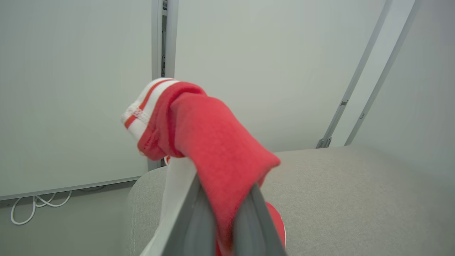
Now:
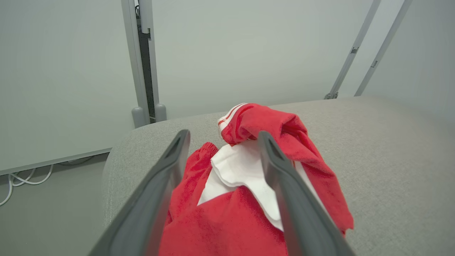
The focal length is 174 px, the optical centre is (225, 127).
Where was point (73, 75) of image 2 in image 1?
[106, 120]
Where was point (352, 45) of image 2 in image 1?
[342, 98]
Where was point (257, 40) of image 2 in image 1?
[256, 96]
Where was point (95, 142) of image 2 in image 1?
[112, 173]
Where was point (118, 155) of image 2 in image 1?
[139, 193]
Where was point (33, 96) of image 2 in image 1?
[71, 134]
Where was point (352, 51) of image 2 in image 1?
[342, 103]
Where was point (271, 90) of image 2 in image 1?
[268, 135]
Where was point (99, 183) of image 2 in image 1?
[110, 210]
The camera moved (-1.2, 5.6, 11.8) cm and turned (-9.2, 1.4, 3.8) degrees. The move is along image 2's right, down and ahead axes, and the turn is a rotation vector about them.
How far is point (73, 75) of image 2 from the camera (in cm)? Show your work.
Match in image 1: (106, 120)
Lens distortion: too large to triangulate
Depth by eye ≈ 48.3 cm
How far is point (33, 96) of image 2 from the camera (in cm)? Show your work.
Match in image 1: (71, 134)
Lens distortion: too large to triangulate
Depth by eye ≈ 46.2 cm
